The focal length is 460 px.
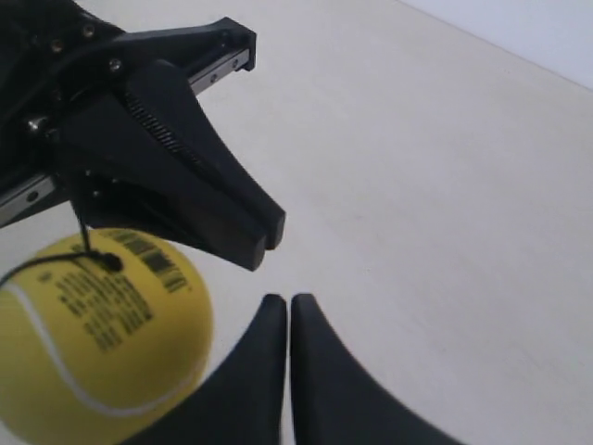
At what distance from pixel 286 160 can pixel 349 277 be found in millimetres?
141

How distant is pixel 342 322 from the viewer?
0.914 feet

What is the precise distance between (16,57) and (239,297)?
197mm

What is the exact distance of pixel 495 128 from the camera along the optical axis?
44.3 centimetres

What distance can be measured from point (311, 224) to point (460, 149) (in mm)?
168

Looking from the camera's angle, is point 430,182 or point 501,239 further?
point 430,182

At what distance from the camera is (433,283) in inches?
11.85

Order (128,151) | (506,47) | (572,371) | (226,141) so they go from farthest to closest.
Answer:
(506,47) > (226,141) > (572,371) > (128,151)

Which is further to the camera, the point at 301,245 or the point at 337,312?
the point at 301,245

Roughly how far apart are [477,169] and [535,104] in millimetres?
143

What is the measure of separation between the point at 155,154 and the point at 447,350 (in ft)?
0.680

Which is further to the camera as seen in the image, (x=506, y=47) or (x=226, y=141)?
(x=506, y=47)

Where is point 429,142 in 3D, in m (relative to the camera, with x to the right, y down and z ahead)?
(0.125, -0.057, 0.426)

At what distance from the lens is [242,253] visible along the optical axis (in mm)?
137

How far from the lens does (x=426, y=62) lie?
1.827 feet

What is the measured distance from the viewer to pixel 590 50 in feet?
1.570

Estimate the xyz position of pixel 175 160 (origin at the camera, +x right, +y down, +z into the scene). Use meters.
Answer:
(-0.035, -0.012, 0.135)

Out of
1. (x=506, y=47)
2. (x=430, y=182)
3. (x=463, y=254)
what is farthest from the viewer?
(x=506, y=47)

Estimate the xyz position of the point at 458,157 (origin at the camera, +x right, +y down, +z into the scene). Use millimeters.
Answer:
(145, -41, 408)

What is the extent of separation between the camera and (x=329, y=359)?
0.084 meters

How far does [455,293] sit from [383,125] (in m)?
0.206

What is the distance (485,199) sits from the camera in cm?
36.4

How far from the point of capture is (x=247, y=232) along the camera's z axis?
131 mm
